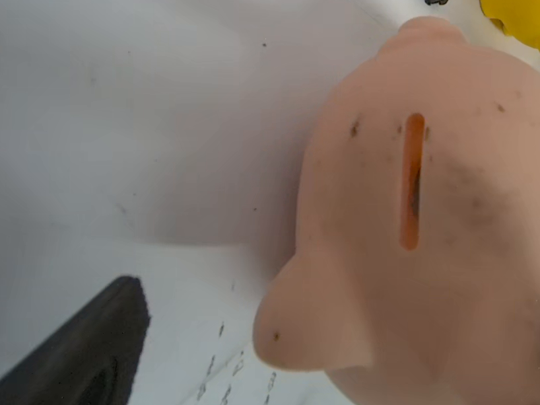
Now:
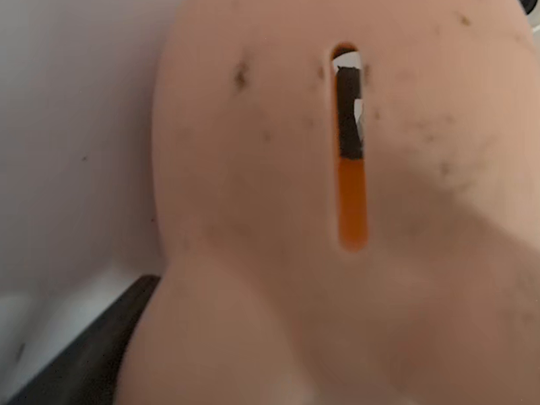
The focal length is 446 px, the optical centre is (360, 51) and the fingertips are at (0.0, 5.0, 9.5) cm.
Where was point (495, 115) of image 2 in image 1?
[518, 175]
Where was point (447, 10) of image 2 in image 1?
[488, 100]
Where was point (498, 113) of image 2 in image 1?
[520, 174]
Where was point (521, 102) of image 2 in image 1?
out of view
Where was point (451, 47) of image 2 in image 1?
[487, 124]
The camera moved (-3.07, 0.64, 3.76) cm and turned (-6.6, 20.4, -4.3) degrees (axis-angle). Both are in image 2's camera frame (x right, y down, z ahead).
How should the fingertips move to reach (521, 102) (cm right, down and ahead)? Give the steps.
Same point in image 1: out of view, so can't triangulate
Depth ≈ 7.8 cm
Right of the camera = (x − centre x) × depth ÷ focal length = (521 − 360) × 7.8 ÷ 446 = 2.8 cm
Down from the camera = (y − centre y) × depth ÷ focal length = (102 − 51) × 7.8 ÷ 446 = 0.9 cm
Offset = (right, down, depth) − fingertips = (2.8, 0.9, 7.8) − (0.0, 5.0, 9.5) = (2.8, -4.1, -1.7) cm
Is that point where the fingertips would close? no
